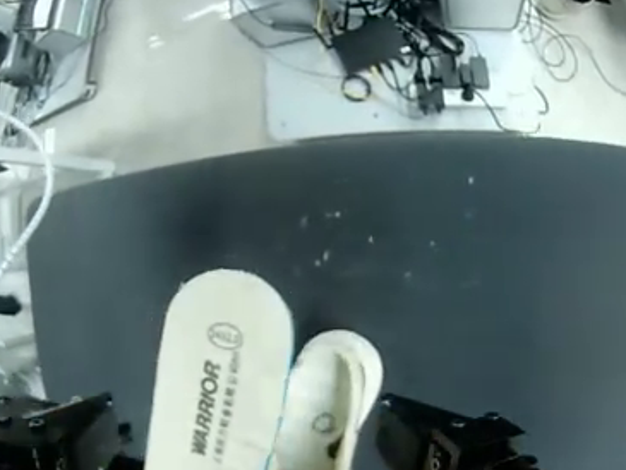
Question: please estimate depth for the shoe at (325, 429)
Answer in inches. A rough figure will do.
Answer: 12 inches

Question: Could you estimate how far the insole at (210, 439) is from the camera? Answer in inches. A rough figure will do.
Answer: 6 inches

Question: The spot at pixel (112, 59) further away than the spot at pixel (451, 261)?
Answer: yes

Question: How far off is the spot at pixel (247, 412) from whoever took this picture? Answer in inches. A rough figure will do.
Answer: 6 inches

